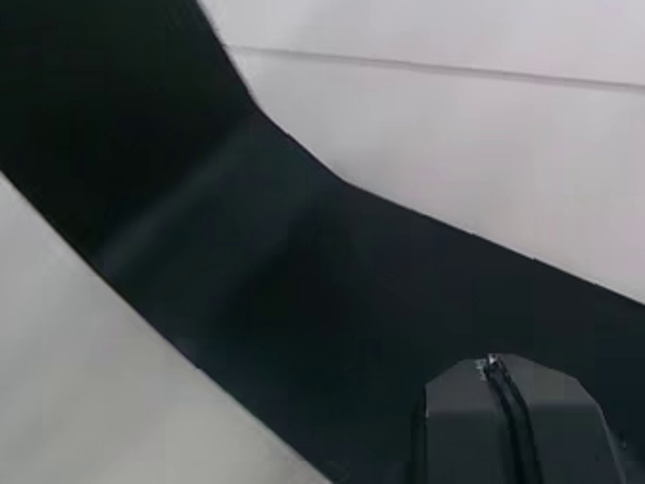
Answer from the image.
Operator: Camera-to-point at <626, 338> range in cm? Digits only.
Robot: 12.0
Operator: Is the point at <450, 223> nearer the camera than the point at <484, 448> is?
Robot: no
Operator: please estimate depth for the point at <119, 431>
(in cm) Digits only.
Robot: 14.8
